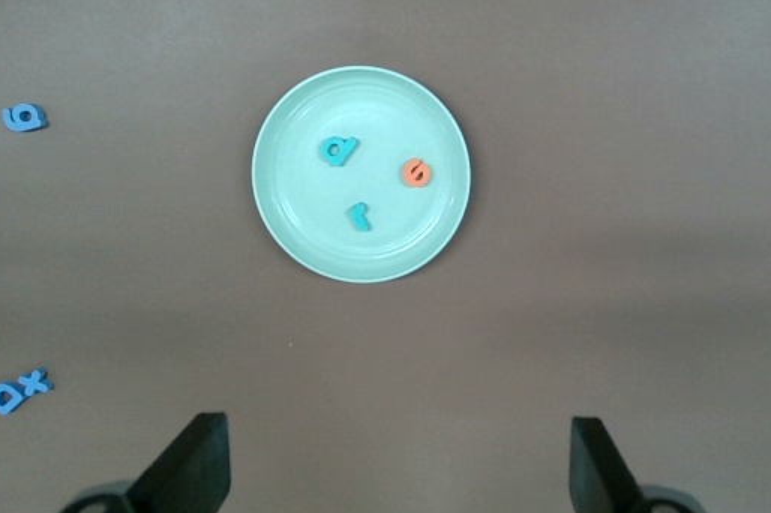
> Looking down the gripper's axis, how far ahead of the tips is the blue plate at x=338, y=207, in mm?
394 millimetres.
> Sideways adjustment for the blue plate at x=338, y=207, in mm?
Probably 85 millimetres to the left.
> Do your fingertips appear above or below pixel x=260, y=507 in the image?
In the image, the fingertips are above pixel x=260, y=507.
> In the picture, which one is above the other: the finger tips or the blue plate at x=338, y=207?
In the picture, the blue plate at x=338, y=207 is above the finger tips.
